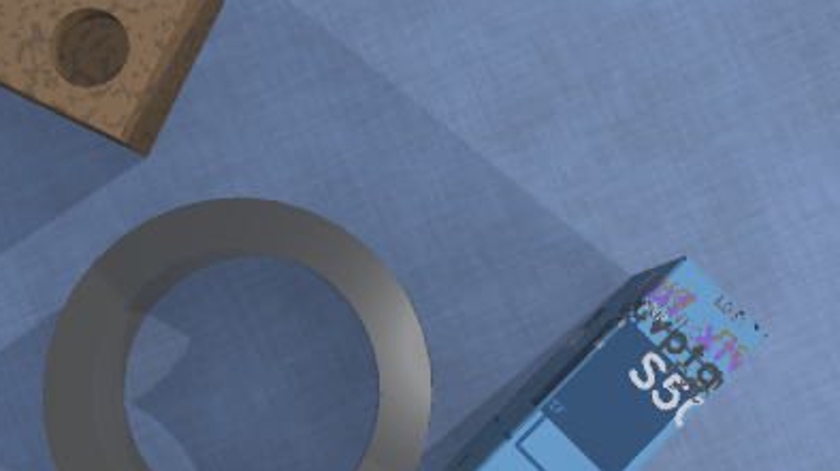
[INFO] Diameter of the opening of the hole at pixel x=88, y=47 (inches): 0.9
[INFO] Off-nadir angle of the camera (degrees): 3
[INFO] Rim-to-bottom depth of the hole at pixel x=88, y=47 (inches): 0.6
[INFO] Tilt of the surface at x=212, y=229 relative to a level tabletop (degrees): 0
